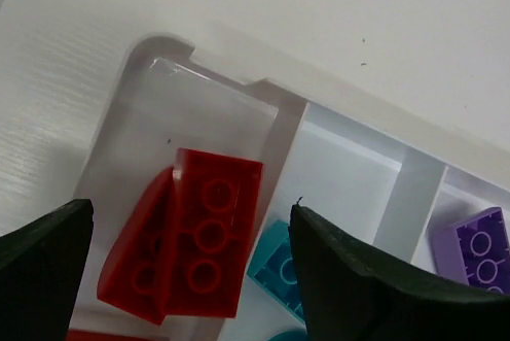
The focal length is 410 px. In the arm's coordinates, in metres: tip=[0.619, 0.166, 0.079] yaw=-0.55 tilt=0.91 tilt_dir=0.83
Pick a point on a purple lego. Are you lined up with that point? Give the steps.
Purple lego: at (470, 248)
Where the gripper would land if it went straight down: (185, 211)
Offset right in the picture ≈ 0.158 m
Offset up in the picture ≈ -0.025 m
Picture right, in the arm's axes = (cos(yaw), sin(yaw)) = (cos(-0.55), sin(-0.55)) = (0.853, -0.523)
Picture up, in the arm's axes = (-sin(yaw), cos(yaw)) = (0.523, 0.853)
Move = offset right × picture right + offset up × picture up = 0.158 × (0.853, -0.523) + (-0.025) × (0.523, 0.853) = (0.122, -0.104) m
Goal = tip + move = (0.619, 0.166) + (0.122, -0.104) = (0.741, 0.062) m
Distance to move = √(0.122² + (-0.104)²) = 0.160 m
Lined up (within 0.02 m)? 0.160 ≥ 0.02, so no
